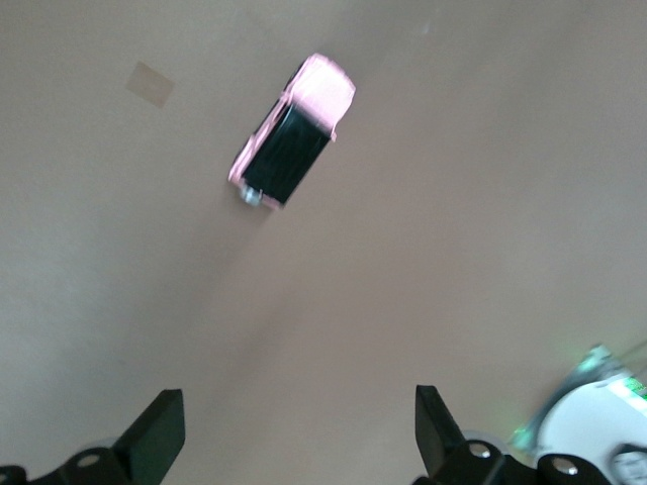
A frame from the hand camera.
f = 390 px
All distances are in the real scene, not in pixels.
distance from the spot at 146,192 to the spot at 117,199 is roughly 2.3 cm
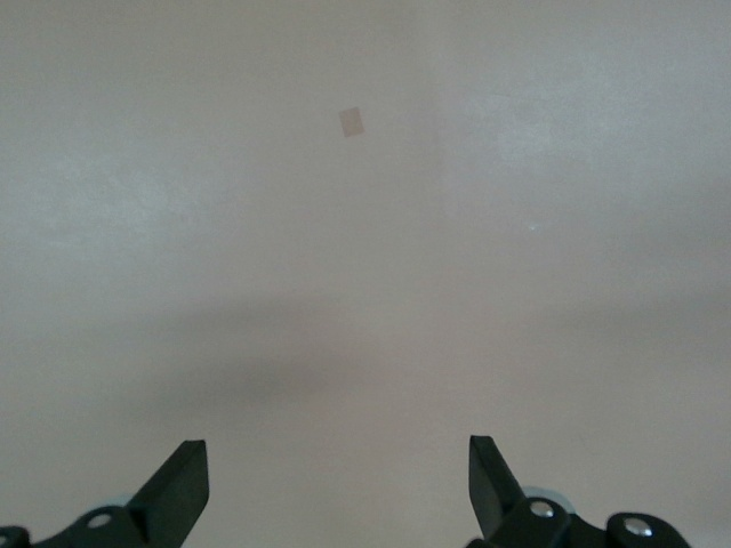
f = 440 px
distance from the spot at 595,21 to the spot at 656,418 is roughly 47.8 cm
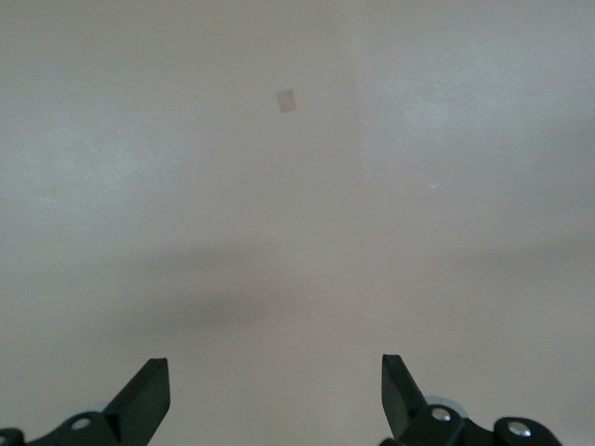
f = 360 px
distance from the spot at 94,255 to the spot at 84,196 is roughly 9.3 cm
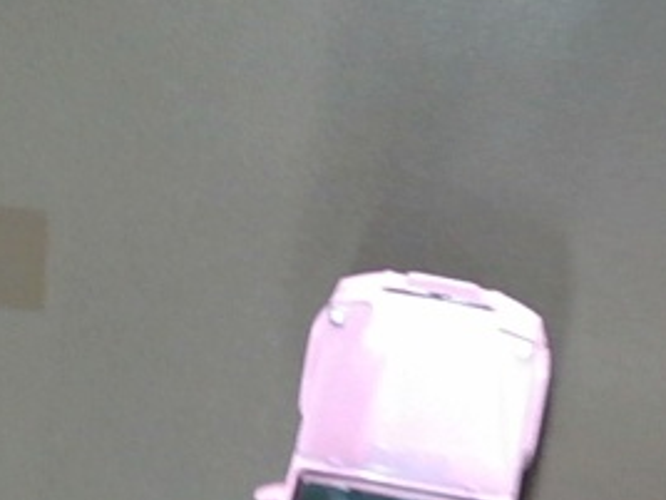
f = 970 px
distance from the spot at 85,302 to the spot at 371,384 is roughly 7.9 cm
